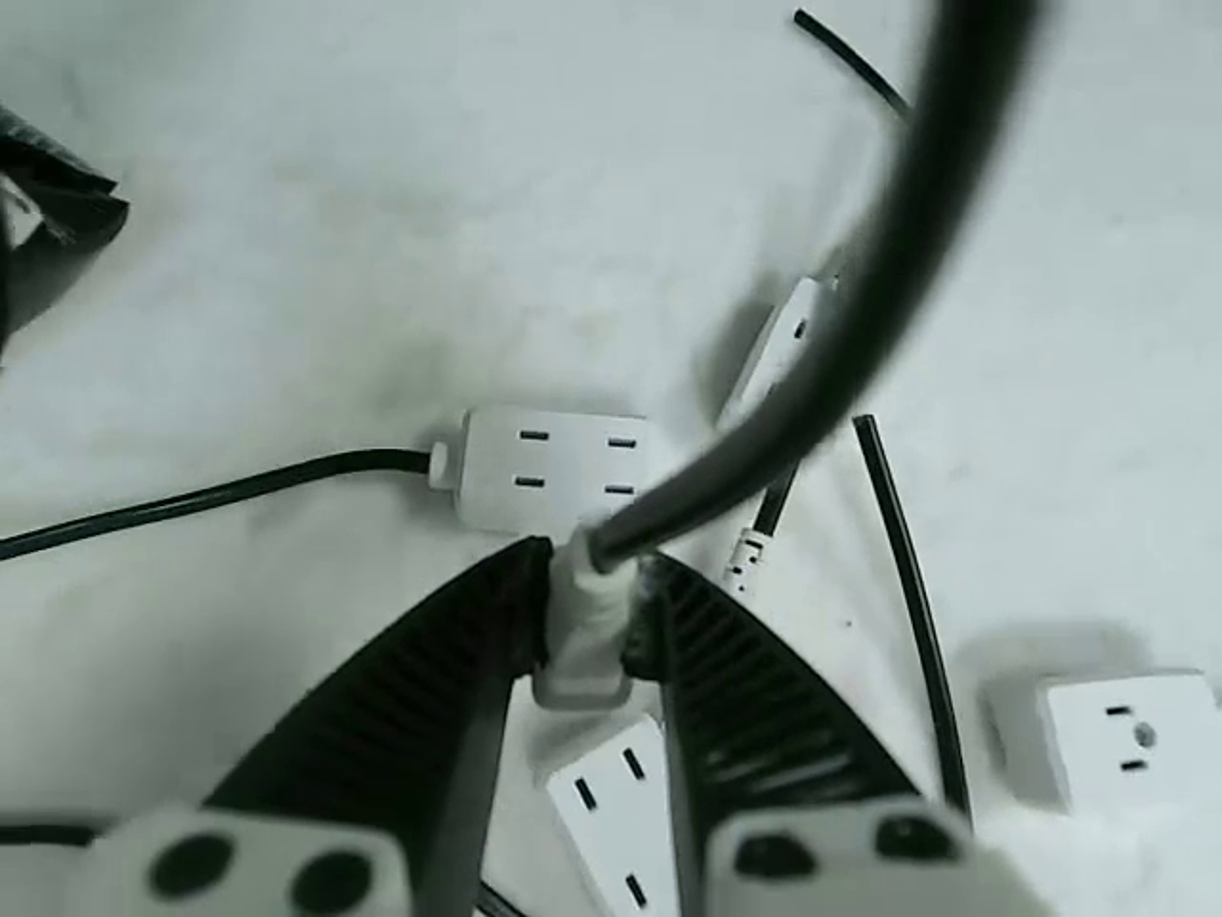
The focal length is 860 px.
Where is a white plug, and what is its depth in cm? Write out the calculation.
Location: (1117, 744)
Edge pixels: (1101, 678), (1108, 811)
Size in the image = sqrt((1108 - 1101)^2 + (811 - 678)^2) = 133 px
Real size ≈ 2.9 cm
Distance from the camera = focal length * real size / size in the image = 860 * 2.9 / 133 = 18.8 cm
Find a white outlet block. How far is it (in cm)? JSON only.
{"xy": [608, 797], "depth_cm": 18.4}
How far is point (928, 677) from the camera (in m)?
0.21
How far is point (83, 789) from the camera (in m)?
0.19
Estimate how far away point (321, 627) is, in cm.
21.0
